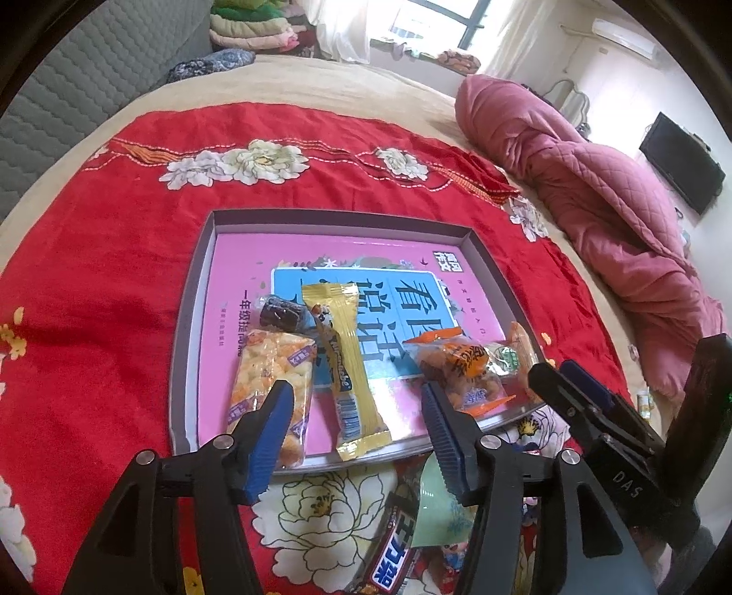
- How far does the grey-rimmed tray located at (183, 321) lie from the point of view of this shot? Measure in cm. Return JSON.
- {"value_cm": 17.0}
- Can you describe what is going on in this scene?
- A gripper is positioned over a bed with a red floral cover, where a shallow box holds several wrapped snacks. More packets lie on the cover near the gripper. Behind it are a pink quilt, some folded fabrics and a bright window.
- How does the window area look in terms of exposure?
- Very bright, partly washed out
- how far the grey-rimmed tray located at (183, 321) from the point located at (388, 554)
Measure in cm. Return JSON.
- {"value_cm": 20.7}
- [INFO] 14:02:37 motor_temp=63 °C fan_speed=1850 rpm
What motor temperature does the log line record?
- 63 °C
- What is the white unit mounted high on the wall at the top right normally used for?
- Cooling or heating the room
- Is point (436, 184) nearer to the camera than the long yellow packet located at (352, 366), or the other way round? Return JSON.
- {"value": "long yellow packet located at (352, 366)"}
